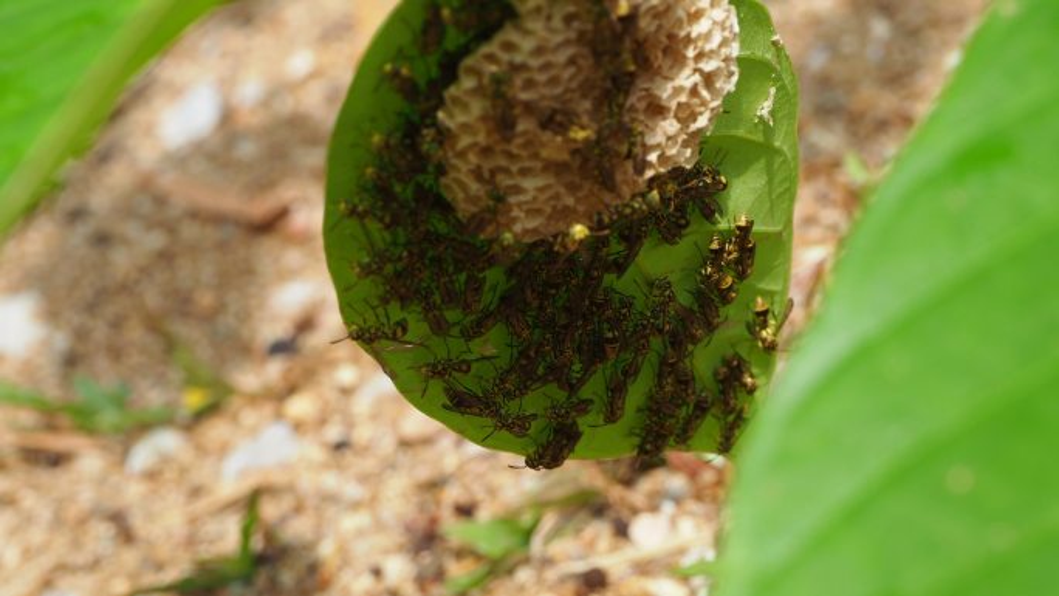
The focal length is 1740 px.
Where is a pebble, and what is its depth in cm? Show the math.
Position in the image: (262, 451)
Endpoints: (222, 472), (296, 434)
Span in pixels = sqrt((296 - 222)^2 + (472 - 434)^2) = 83 px
True span: about 2.5 cm
Depth = focal length * true span / span in pixels = 1740 * 2.5 / 83 = 52.4 cm
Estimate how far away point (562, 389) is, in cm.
36.1
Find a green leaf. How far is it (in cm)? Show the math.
Position in the image: (494, 536)
Endpoints: (445, 534), (531, 534)
Span in pixels = 531 - 445 = 86 px
True span: about 2.3 cm
Depth = focal length * true span / span in pixels = 1740 * 2.3 / 86 = 46.5 cm
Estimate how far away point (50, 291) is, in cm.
60.2
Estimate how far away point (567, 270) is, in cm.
34.5
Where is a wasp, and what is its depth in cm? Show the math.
Position in the image: (378, 332)
Endpoints: (332, 342), (407, 330)
Span in pixels = sqrt((407 - 332)^2 + (342 - 330)^2) = 76 px
True span: about 1.5 cm
Depth = focal length * true span / span in pixels = 1740 * 1.5 / 76 = 34.3 cm
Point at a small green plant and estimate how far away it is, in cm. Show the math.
Position in the image: (505, 539)
Endpoints: (446, 581), (595, 491)
Span in pixels = sqrt((595 - 446)^2 + (581 - 491)^2) = 174 px
True span: about 4.5 cm
Depth = focal length * true span / span in pixels = 1740 * 4.5 / 174 = 45.0 cm
